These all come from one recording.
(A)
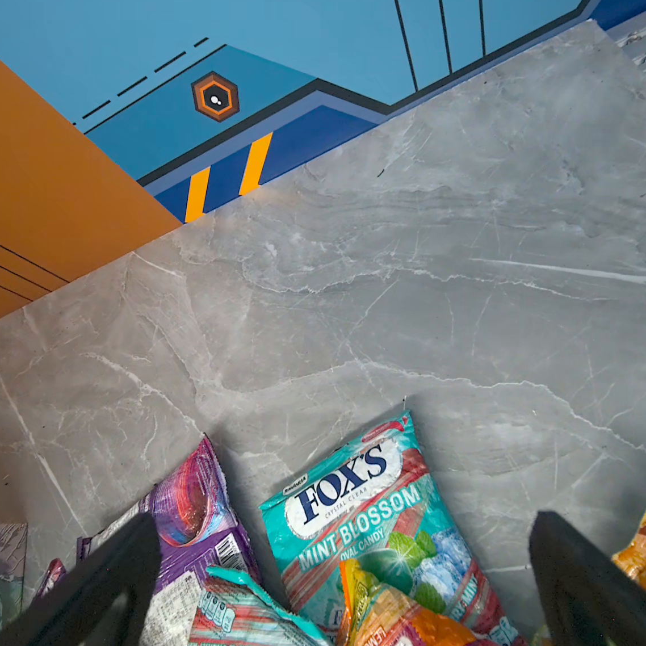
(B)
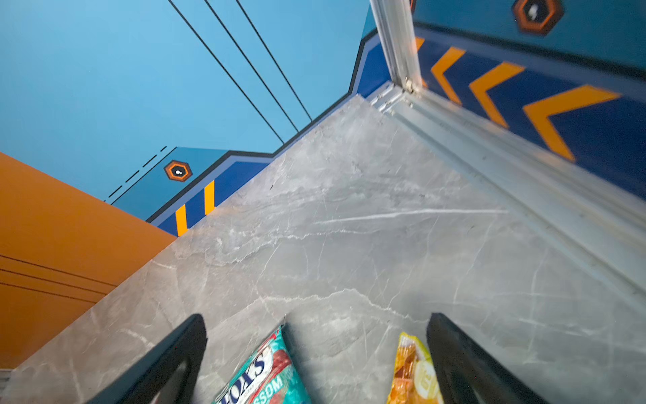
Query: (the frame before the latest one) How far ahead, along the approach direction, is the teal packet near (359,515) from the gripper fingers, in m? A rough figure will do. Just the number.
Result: 0.11
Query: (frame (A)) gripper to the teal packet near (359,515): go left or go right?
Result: right
